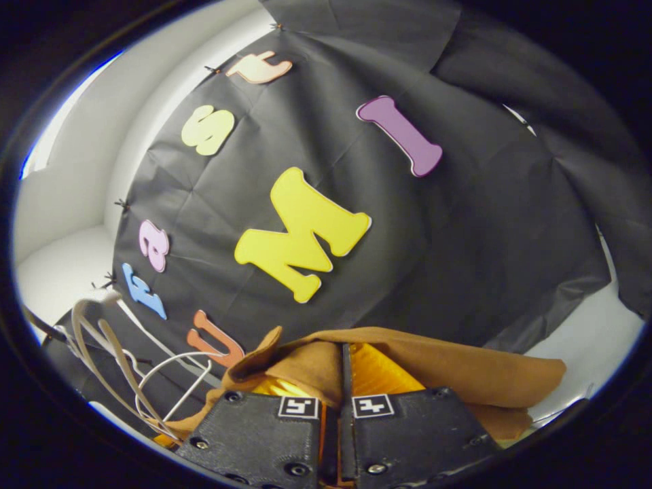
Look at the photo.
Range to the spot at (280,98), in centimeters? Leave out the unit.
56.3

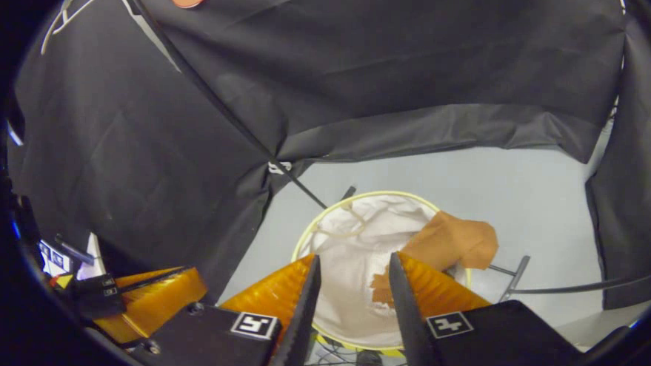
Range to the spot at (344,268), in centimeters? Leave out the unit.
56.5

